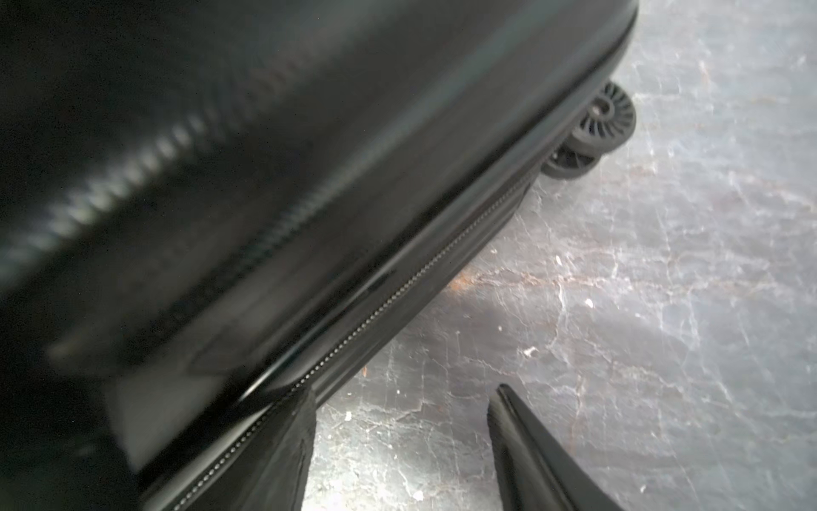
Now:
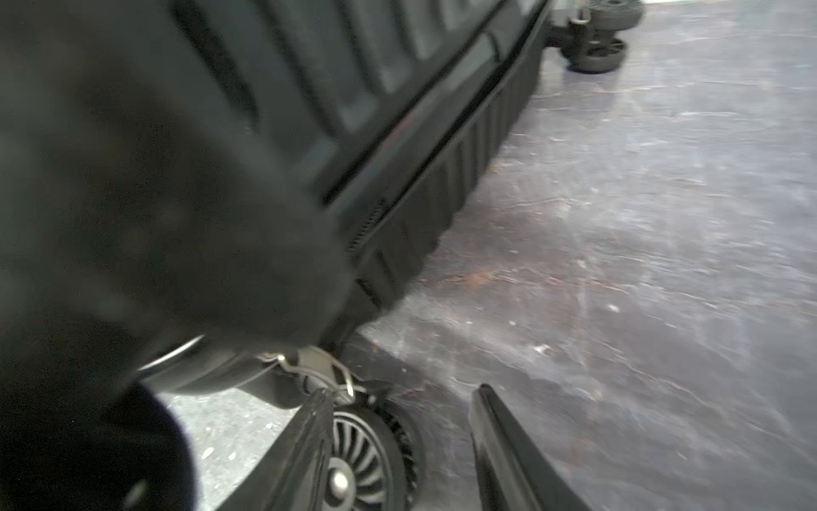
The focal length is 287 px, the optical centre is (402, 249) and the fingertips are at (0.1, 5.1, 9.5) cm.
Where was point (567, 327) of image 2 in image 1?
[551, 327]
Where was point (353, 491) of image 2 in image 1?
out of view
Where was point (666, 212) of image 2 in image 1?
[628, 202]
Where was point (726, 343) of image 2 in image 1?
[680, 326]
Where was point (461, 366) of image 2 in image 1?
[455, 380]
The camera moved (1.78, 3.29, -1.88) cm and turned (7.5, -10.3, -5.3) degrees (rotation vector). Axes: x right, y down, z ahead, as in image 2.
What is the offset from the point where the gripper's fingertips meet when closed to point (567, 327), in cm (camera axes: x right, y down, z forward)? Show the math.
Match in image 1: (551, 327)
Lens distortion: small
With the camera's turn undone = (551, 327) rotated by (-7.5, 10.3, 5.3) degrees = (623, 401)
Shift in y = 401 - 327 = 74 px
Pixels from centre = 401 - 249 = 152 px
Depth = (focal length * move down - pixels from centre * move ahead) / shift = (287 * 3.29 - 152 * (-1.88)) / 74 = (944.23 - (-285.76)) / 74 = 1229.99 / 74 = 16.6 cm
Right of the camera ~ 9.6 cm
Down from the camera ~ 4.2 cm
From the fingertips = (right, down, depth) - fingertips = (9.6, 4.2, 16.6) - (0.1, 5.1, 9.5) = (9.5, -0.9, 7.1) cm
Between the fingers? no
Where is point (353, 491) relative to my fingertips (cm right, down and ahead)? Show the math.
Match in image 1: out of view, so can't triangulate
Estimated depth ~ 11.2 cm
Right of the camera ~ -1.9 cm
Down from the camera ~ 8.8 cm
From the fingertips = (right, down, depth) - fingertips = (-1.9, 8.8, 11.2) - (0.1, 5.1, 9.5) = (-2.0, 3.7, 1.7) cm
Between the fingers? no
